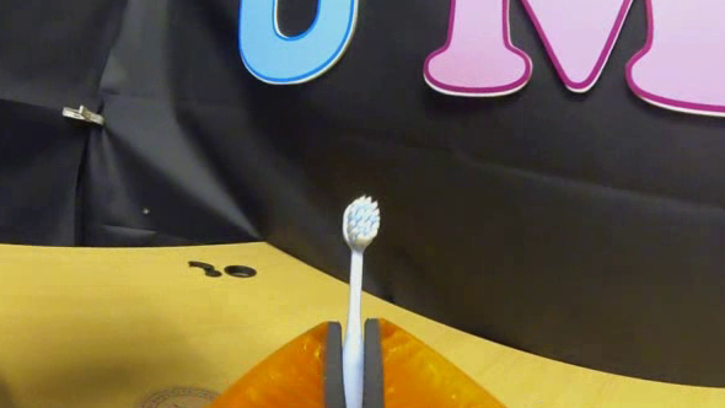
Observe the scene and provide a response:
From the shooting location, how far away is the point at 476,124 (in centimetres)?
37.6

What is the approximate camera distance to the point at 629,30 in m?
0.250

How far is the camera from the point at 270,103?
59.1 cm

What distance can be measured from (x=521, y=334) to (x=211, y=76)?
0.704 metres

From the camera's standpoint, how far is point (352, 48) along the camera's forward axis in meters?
0.459

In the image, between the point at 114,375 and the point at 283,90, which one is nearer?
the point at 114,375

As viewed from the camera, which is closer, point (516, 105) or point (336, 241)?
point (516, 105)

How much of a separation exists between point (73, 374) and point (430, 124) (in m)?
0.461

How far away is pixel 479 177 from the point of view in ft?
1.283

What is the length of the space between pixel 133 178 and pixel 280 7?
1.900ft

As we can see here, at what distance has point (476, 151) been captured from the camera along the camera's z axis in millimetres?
385

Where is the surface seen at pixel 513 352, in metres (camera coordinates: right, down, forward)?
(0.177, 0.205, 0.417)

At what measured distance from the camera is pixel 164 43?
2.469 ft

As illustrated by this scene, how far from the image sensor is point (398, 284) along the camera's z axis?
54.4 centimetres

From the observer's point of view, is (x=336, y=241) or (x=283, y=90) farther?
(x=336, y=241)

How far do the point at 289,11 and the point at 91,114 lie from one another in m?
0.622

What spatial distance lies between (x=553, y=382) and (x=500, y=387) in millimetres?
60

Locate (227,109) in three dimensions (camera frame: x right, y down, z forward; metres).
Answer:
(-0.246, -0.189, 0.669)

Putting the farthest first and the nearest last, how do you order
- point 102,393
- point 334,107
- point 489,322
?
1. point 334,107
2. point 489,322
3. point 102,393

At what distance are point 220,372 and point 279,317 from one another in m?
0.163

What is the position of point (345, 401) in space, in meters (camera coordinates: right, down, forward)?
(-0.004, 0.062, 0.096)

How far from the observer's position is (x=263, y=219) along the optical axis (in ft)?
2.398

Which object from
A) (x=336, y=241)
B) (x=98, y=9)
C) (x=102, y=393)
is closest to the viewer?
(x=102, y=393)
